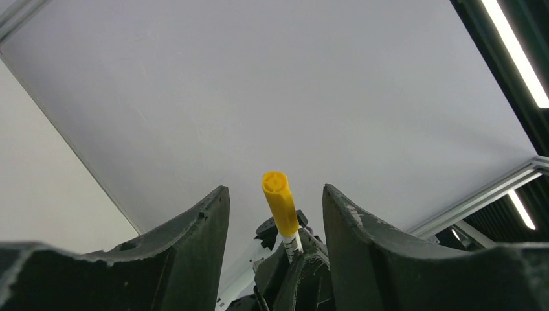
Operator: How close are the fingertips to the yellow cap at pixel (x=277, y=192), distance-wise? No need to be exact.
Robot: 3 cm away.
